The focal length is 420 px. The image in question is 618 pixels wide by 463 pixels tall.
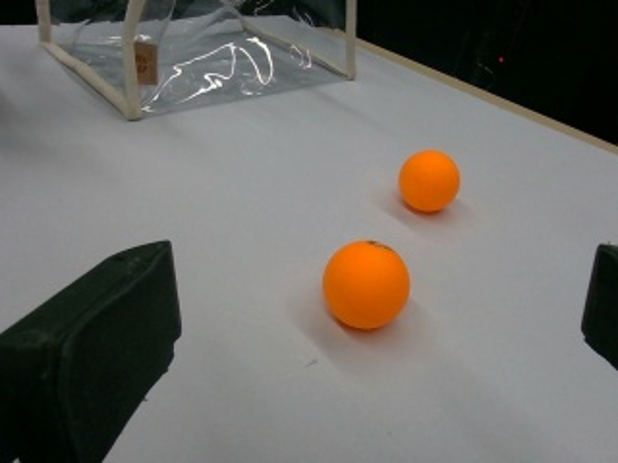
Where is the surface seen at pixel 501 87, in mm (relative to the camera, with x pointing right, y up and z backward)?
(920, 689, -1929)

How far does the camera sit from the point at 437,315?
20.8 cm

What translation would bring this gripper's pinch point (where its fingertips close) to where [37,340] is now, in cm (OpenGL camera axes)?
(-5.3, -0.5, 5.6)

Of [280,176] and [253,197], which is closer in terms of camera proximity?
[253,197]

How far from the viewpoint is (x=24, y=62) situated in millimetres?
411

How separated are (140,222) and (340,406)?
0.153m

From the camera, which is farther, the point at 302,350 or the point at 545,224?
the point at 545,224

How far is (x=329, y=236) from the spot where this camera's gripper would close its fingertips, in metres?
0.140

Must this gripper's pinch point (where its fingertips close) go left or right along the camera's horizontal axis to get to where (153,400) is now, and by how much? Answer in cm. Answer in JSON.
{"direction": "left", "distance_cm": 7.8}

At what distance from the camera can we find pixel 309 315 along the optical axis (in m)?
0.202

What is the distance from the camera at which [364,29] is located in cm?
158.7

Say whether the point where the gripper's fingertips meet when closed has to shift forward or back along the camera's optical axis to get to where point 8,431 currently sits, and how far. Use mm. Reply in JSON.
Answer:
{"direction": "back", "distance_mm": 54}

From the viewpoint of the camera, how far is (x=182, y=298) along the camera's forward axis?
0.675 feet

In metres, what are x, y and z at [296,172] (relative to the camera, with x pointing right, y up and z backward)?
(-0.008, 0.042, -0.304)

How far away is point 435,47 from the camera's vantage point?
1595 millimetres

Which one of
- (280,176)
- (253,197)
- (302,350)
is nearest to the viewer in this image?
(302,350)

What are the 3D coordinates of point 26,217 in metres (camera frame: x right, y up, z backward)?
(-0.154, 0.008, -0.242)

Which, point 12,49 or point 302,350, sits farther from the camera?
point 12,49

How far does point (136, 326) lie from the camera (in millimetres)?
72

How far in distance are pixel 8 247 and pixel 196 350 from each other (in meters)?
0.118

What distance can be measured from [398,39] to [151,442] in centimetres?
170.6

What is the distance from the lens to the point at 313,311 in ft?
0.672

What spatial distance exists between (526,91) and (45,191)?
194.6cm

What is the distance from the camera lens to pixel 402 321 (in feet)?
0.667

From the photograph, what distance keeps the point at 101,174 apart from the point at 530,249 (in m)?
0.279

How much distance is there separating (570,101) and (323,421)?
1702 mm

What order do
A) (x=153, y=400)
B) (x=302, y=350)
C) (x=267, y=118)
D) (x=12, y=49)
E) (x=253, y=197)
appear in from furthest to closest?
1. (x=12, y=49)
2. (x=267, y=118)
3. (x=253, y=197)
4. (x=302, y=350)
5. (x=153, y=400)
